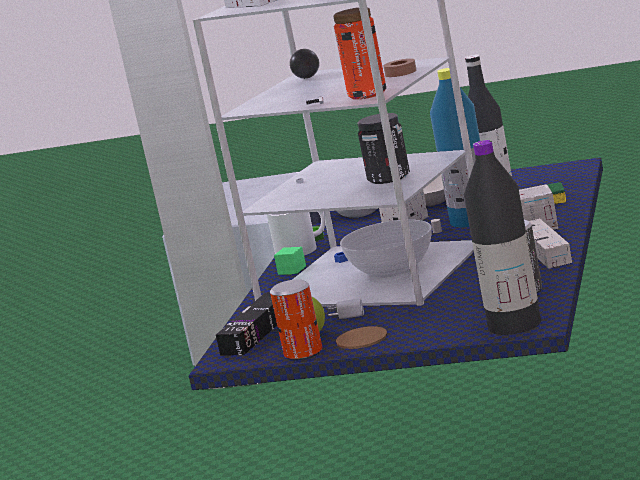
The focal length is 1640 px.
range to the can at <296, 319> ... 2.70 m
the can at <296, 319> ↔ the ball at <304, 63> distance ... 0.60 m
farther target (the surface at <629, 359>, the box at <550, 245>) ... The surface at <629, 359>
lens-to-bottle at <500, 245> distance ... 2.60 m
point-to-point distance the surface at <298, 352>–the box at <550, 245> ... 0.52 m
more distant: the surface at <222, 347> or the surface at <451, 223> ... The surface at <451, 223>
